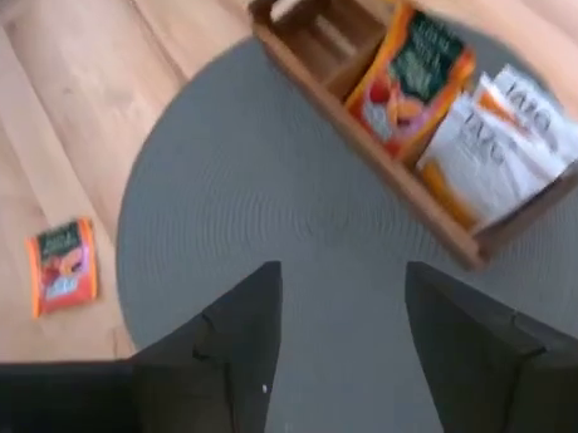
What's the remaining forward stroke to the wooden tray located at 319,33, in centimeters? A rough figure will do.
The approach depth from the fingertips to the wooden tray located at 319,33 is about 28 cm.
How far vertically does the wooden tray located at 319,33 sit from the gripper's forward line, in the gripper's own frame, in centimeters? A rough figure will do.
In the end effector frame, the vertical misalignment between the approach axis and the wooden tray located at 319,33 is 7 cm up.
